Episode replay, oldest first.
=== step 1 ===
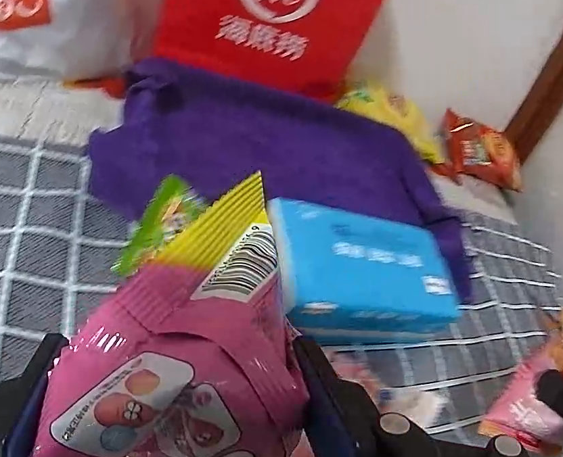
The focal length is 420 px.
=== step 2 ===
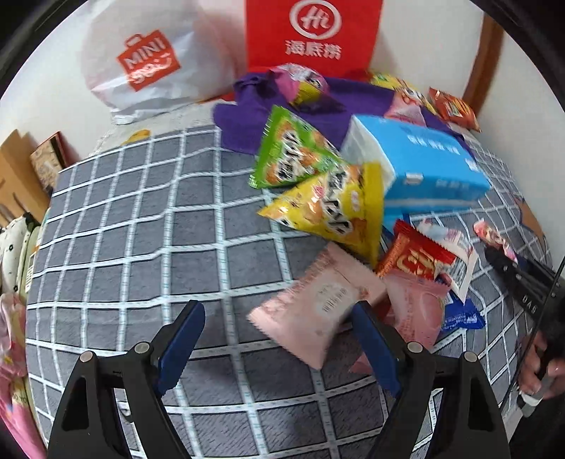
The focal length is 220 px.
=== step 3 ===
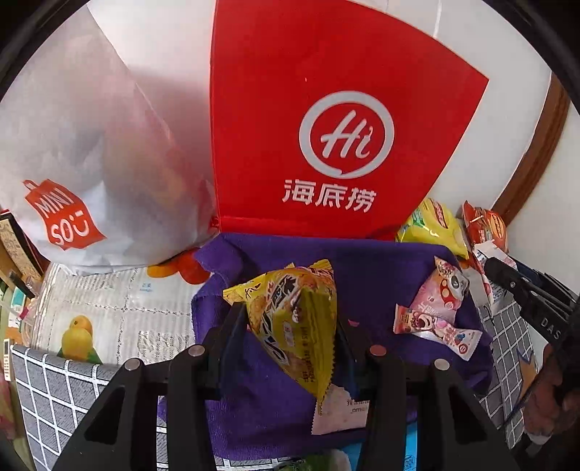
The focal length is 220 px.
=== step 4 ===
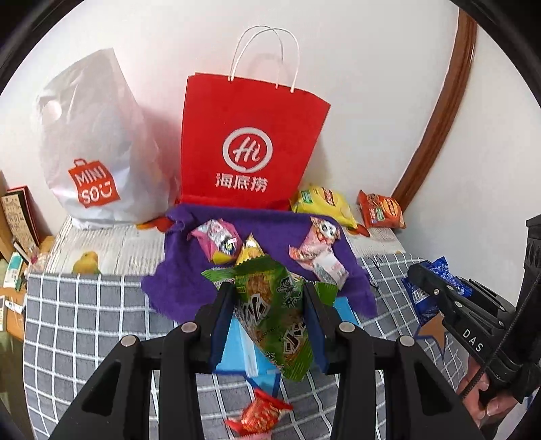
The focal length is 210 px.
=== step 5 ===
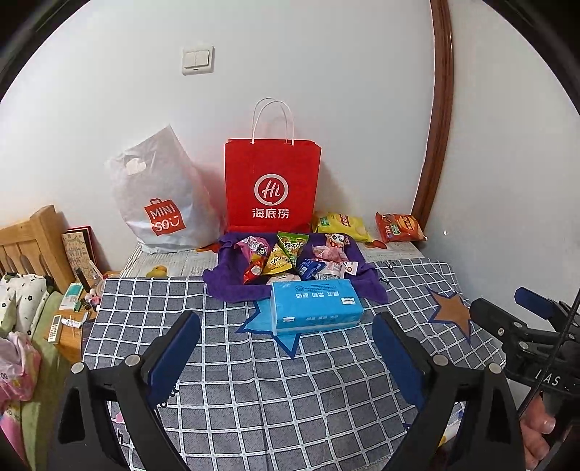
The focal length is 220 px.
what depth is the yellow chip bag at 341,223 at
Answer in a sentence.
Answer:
From where the picture was taken, the yellow chip bag at 341,223 is about 660 mm away.
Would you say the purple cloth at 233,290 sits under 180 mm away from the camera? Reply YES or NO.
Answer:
NO
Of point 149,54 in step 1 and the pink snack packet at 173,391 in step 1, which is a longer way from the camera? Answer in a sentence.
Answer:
Out of point 149,54 in step 1 and the pink snack packet at 173,391 in step 1, the one further from the camera is point 149,54 in step 1.
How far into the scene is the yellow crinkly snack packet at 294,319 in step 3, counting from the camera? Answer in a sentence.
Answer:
The distance between the lens and the yellow crinkly snack packet at 294,319 in step 3 is 90 mm.
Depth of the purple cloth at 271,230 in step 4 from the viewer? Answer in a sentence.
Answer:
Seen from the camera, the purple cloth at 271,230 in step 4 lies at a depth of 425 mm.
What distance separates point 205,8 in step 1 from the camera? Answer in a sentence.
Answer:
The distance from the camera to point 205,8 in step 1 comes out to 391 mm.
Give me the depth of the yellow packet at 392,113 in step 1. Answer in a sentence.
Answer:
The depth at the yellow packet at 392,113 in step 1 is 555 mm.
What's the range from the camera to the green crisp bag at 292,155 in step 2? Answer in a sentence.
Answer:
Looking through the camera, the green crisp bag at 292,155 in step 2 is about 159 mm away.
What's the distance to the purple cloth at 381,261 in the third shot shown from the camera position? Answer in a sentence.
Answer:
The estimated depth of the purple cloth at 381,261 in the third shot shown from the camera is 271 mm.
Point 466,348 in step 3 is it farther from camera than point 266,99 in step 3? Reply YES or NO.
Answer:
YES
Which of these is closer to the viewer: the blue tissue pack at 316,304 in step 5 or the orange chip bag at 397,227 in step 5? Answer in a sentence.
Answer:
Of the blue tissue pack at 316,304 in step 5 and the orange chip bag at 397,227 in step 5, the one in front from the camera's view is the blue tissue pack.
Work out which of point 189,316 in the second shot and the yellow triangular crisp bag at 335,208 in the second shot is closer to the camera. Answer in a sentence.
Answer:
Depth-wise, of point 189,316 in the second shot and the yellow triangular crisp bag at 335,208 in the second shot, the nearer is point 189,316 in the second shot.
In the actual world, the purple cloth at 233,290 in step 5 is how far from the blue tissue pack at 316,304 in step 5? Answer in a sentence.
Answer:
The actual distance between the purple cloth at 233,290 in step 5 and the blue tissue pack at 316,304 in step 5 is close to 160 mm.
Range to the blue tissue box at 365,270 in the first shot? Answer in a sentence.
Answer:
From where the picture was taken, the blue tissue box at 365,270 in the first shot is about 281 mm away.
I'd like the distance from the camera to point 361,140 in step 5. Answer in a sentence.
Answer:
The camera is separated from point 361,140 in step 5 by 611 mm.
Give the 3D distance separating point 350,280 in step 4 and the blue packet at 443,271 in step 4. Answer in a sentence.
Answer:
In the real scene, point 350,280 in step 4 and the blue packet at 443,271 in step 4 are separated by 227 mm, point to point.
